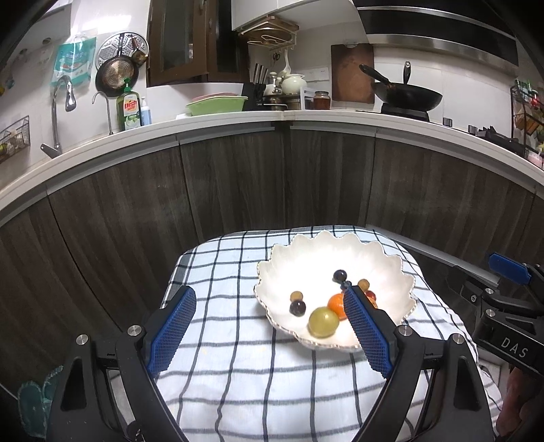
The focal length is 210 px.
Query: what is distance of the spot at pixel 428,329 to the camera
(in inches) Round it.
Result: 10 inches
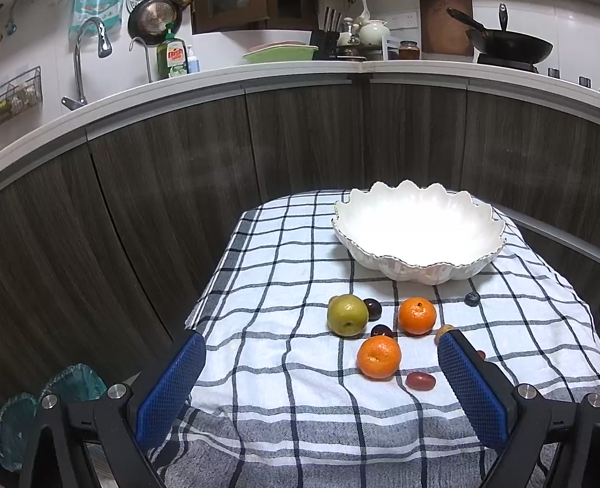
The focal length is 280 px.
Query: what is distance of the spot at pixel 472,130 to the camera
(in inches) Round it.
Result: 25 inches
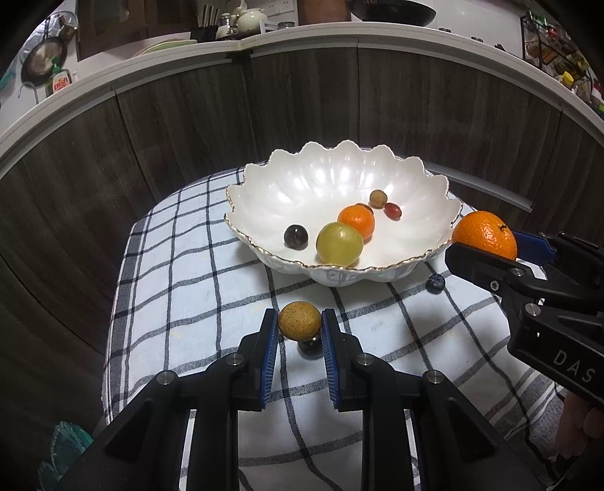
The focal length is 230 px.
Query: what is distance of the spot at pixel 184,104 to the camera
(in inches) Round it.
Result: 18 inches
